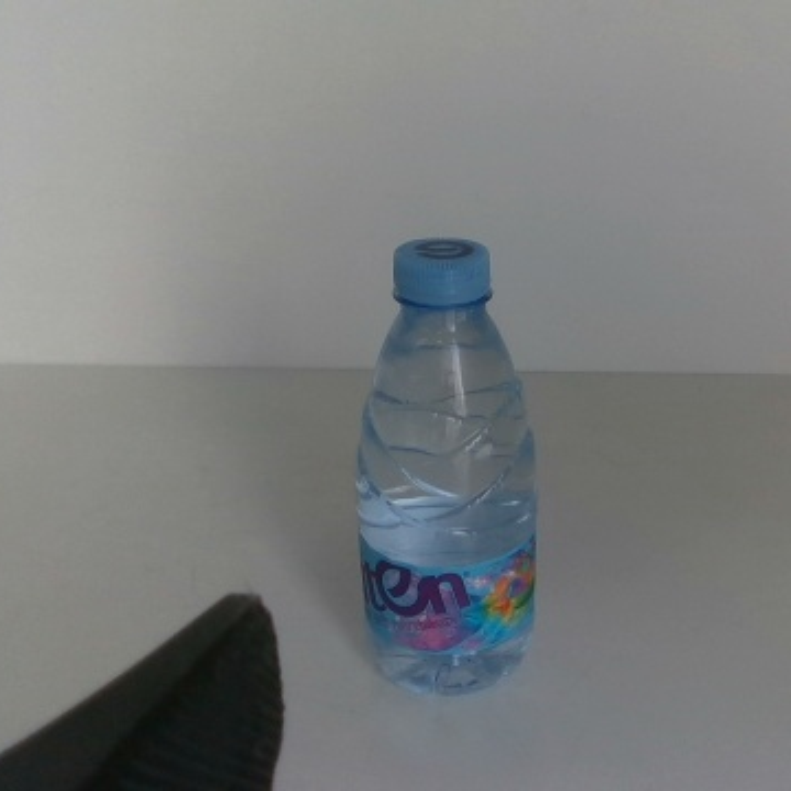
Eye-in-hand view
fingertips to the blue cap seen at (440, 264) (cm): 22
